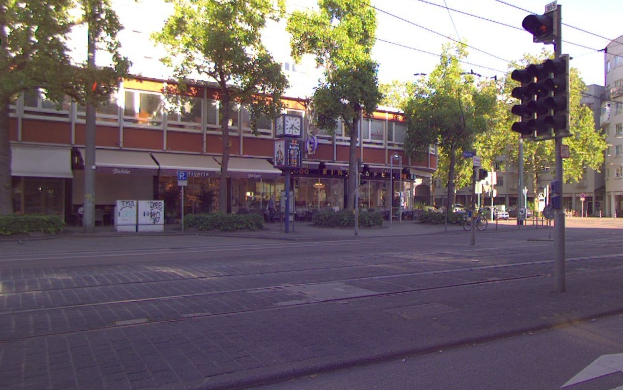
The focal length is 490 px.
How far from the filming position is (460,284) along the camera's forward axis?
7838mm

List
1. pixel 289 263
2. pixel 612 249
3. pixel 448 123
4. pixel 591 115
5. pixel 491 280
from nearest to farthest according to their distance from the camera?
pixel 491 280 → pixel 289 263 → pixel 612 249 → pixel 448 123 → pixel 591 115

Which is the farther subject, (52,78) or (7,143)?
(7,143)

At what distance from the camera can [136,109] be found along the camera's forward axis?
32.7 metres

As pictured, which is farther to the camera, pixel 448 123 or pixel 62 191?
pixel 448 123

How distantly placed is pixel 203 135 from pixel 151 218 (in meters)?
7.16

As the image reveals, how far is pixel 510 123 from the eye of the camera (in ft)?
24.9

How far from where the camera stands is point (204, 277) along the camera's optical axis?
28.0ft

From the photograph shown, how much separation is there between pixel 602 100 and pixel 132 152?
63.3 metres

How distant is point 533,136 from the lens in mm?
7574

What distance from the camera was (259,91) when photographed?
27528 millimetres

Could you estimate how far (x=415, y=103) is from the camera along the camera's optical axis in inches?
1279

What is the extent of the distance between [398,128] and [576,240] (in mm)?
21054

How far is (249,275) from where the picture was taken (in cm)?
876

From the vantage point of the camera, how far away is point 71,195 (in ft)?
89.4

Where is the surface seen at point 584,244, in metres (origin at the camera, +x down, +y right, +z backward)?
(1.51, 8.58, -14.83)

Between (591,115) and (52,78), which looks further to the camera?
(591,115)

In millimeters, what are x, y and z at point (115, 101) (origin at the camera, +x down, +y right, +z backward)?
(-4768, -10402, -26662)

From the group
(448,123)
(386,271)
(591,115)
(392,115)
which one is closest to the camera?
(386,271)

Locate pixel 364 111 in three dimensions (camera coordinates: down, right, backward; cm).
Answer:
(-487, 323, -2941)

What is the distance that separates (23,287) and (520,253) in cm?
1078

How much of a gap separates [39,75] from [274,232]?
37.2 ft

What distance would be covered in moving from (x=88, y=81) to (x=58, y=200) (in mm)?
10617
